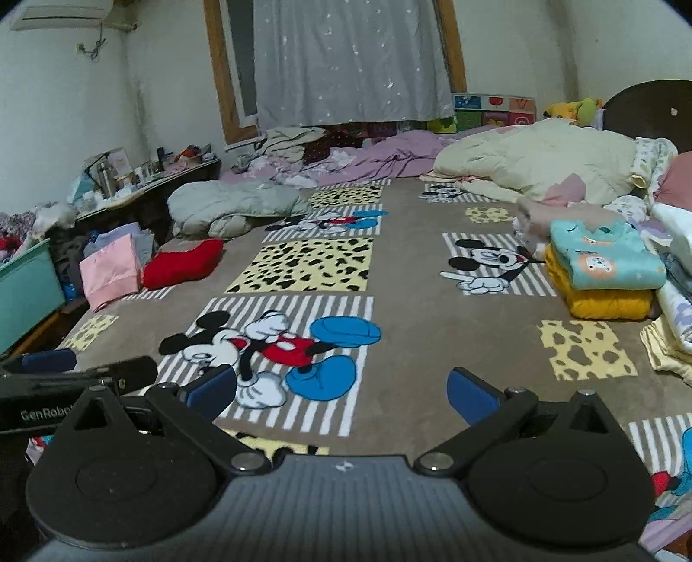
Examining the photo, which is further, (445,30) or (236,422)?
(445,30)

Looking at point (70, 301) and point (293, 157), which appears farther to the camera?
point (293, 157)

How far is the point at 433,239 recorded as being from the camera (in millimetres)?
743

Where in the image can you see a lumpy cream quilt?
[532, 160]

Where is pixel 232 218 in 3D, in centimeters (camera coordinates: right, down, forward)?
(-35.0, -23.2, 96.0)

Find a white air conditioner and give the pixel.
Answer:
(65, 13)

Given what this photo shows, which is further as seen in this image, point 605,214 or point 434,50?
point 434,50

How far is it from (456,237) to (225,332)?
1.822 feet

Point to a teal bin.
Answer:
[27, 294]

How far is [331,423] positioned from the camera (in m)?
0.347

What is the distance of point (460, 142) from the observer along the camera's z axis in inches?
45.59

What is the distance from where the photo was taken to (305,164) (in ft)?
4.926

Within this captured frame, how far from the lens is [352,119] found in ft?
5.412

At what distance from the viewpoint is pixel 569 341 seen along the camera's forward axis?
14.93 inches

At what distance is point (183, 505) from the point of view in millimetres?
40

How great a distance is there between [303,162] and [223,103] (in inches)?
34.05

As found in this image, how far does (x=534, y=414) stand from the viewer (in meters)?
0.074

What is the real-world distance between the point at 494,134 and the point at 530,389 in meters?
1.129

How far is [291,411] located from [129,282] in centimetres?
63.6

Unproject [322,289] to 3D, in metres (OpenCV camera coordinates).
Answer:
(-0.038, -0.003, 0.609)
